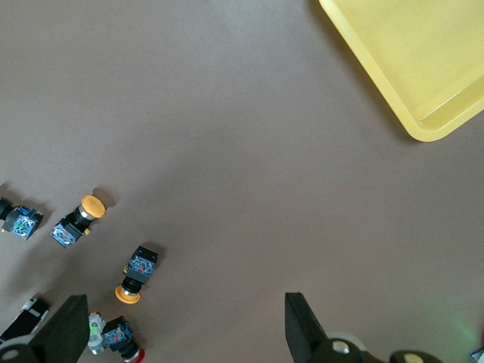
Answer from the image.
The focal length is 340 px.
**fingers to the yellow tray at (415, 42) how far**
17.4 in

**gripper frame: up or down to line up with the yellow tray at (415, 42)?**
up

